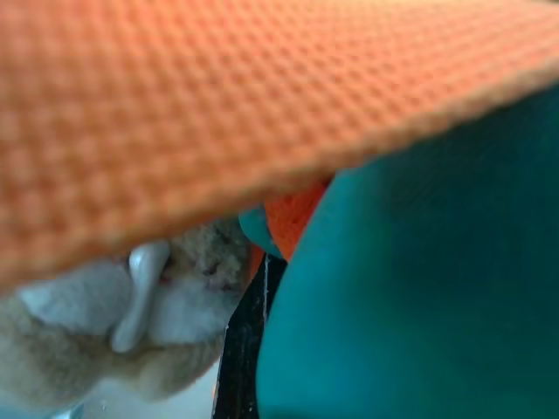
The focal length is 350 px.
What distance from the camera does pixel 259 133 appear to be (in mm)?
52

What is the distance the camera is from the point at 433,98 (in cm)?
5.7

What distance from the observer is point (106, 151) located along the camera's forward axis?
0.150ft

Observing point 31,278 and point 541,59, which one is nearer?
point 31,278

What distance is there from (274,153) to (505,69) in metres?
0.045

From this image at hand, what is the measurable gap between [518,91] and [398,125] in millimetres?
25

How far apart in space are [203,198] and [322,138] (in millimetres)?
20

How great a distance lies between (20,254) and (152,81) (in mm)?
30

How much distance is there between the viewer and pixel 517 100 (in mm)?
62

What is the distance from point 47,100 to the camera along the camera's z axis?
0.046 m

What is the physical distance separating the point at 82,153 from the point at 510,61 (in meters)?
0.072

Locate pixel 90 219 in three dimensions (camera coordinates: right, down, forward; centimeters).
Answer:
(-2.3, 0.1, 4.3)

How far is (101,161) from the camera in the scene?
45mm

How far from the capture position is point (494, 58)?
2.43 inches

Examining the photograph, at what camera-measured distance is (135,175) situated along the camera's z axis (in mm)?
45

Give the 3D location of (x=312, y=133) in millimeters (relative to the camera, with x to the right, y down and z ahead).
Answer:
(6, -12, 53)

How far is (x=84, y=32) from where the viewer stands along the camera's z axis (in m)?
0.051

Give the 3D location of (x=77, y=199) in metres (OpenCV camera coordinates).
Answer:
(-0.025, -0.001, 0.043)
